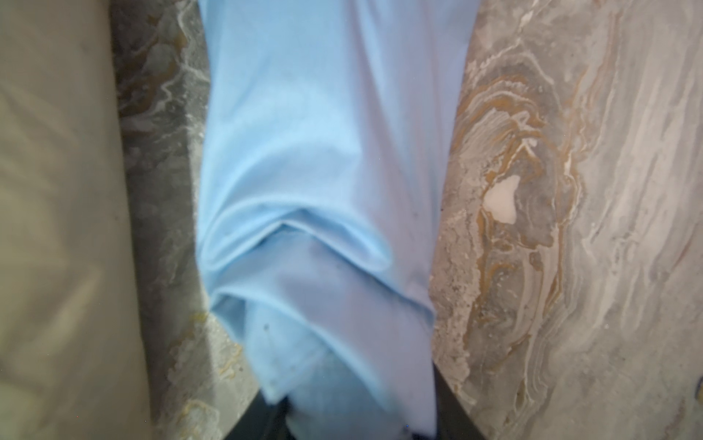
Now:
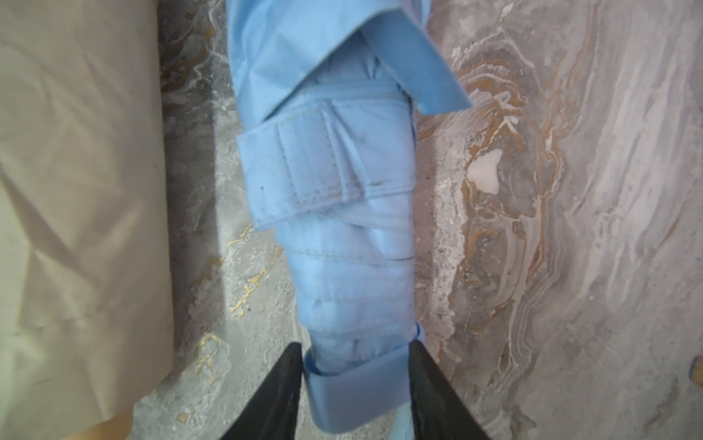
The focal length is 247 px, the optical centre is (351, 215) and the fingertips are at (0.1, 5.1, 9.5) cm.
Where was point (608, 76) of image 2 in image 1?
[628, 93]
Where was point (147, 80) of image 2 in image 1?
[97, 110]
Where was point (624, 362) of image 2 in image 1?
[636, 388]
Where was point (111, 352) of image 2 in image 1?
out of view
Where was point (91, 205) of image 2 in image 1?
[25, 289]
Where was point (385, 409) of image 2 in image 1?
out of view
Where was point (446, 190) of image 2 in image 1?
[461, 221]
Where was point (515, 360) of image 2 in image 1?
[531, 397]
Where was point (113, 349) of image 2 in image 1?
out of view
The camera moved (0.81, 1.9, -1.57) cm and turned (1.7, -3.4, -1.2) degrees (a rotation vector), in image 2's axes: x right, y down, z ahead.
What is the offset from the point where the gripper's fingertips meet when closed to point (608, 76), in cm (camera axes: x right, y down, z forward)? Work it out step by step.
Match in image 1: (628, 93)
Lens distortion: small
Without the rotation = (628, 93) rotated by (-1.7, 3.4, 1.2) degrees = (662, 100)
Parallax in x = 662 − 608 = 54 px
Pixels from centre = 662 − 351 = 311 px
Depth = (focal length × move right − pixels from centre × move ahead) ÷ parallax = (247 × 0.81 − 311 × (-1.57)) ÷ 54 = (200.07 − (-488.27)) ÷ 54 = 688.34 ÷ 54 = 12.7 cm
Right of the camera ≈ 13.3 cm
Down from the camera ≈ -6.7 cm
From the fingertips = (right, down, depth) − fingertips = (13.3, -6.7, 12.7) − (0.1, 5.1, 9.5) = (13.2, -11.8, 3.2) cm
Between the fingers? no
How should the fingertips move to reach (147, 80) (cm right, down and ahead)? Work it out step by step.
Match in image 1: (97, 110)
Lens distortion: small, but non-square pixels can throw off triangulation
Estimated depth ≈ 9.0 cm
Right of the camera ≈ -7.5 cm
Down from the camera ≈ -4.6 cm
From the fingertips = (right, down, depth) − fingertips = (-7.5, -4.6, 9.0) − (0.1, 5.1, 9.5) = (-7.6, -9.7, -0.5) cm
Between the fingers? no
